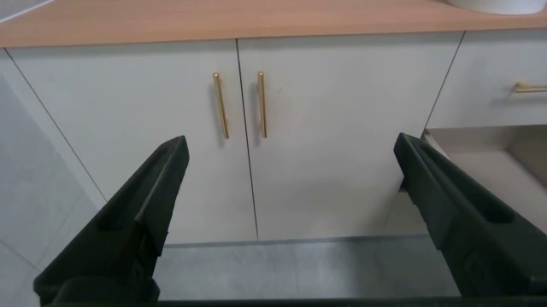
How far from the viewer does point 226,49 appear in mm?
467

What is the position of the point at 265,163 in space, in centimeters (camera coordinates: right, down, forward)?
(-1.5, 1.5, 64.8)

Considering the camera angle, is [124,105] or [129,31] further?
[124,105]

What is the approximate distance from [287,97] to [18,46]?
0.47 meters

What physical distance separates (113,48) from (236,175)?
358 millimetres

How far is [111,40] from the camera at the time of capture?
1.478 ft

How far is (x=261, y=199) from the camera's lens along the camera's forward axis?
739mm

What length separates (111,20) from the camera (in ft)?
1.51

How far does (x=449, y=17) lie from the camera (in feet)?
1.47

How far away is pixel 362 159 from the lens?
65.5 cm

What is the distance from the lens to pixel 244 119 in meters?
0.56

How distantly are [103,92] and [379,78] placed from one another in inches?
20.30

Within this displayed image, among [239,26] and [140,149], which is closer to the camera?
[239,26]

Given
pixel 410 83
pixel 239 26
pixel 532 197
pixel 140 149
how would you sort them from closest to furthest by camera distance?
pixel 239 26
pixel 410 83
pixel 140 149
pixel 532 197

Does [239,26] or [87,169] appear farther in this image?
[87,169]

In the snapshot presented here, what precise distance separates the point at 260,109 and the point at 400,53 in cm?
26.8

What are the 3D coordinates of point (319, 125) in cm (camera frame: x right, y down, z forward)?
(10.0, -6.5, 58.3)

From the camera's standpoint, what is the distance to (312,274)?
899 millimetres

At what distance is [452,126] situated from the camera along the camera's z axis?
0.60 m

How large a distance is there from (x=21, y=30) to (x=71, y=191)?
363 mm

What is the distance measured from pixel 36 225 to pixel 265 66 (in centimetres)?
57.1

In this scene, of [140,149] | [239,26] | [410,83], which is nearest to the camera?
[239,26]

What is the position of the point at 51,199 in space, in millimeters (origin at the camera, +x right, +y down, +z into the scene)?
(-484, 94, 601)
